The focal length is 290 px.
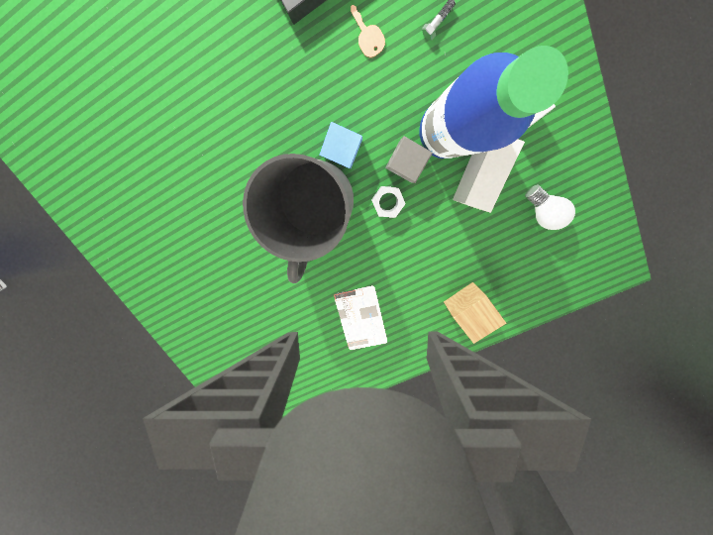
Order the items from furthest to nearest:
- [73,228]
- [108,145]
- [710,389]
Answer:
1. [710,389]
2. [73,228]
3. [108,145]

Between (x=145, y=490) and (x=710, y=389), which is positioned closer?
(x=710, y=389)

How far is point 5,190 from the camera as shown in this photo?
1.208m

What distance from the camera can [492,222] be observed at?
1.104 feet

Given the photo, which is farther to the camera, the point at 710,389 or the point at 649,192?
the point at 710,389

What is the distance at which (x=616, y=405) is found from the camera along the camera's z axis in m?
1.469

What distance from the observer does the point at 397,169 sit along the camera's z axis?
29.0cm

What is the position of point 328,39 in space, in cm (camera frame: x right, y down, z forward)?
(-2.8, -22.7, 28.4)

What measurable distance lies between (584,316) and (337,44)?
5.101 ft

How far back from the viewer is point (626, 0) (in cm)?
95.5

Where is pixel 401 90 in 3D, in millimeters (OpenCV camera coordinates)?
(47, -184, 297)

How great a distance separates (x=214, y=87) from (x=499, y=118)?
28.6 centimetres

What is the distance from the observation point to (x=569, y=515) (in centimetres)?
173.0

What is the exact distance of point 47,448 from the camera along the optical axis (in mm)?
1670

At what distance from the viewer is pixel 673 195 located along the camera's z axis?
45.02 inches

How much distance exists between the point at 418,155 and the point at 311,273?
18.6 cm

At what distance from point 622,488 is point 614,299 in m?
1.246
